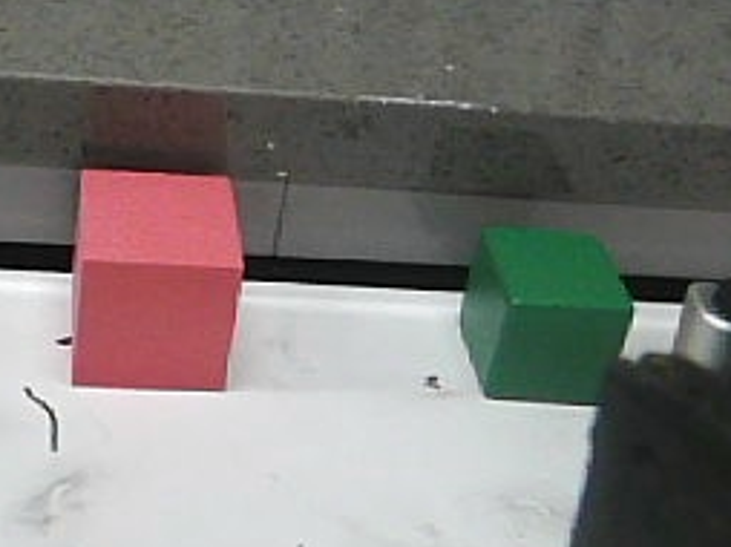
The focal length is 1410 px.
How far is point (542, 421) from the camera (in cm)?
54.2
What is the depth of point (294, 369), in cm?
55.5
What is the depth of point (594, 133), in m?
0.566
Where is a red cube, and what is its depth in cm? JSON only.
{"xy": [153, 234], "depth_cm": 52.0}
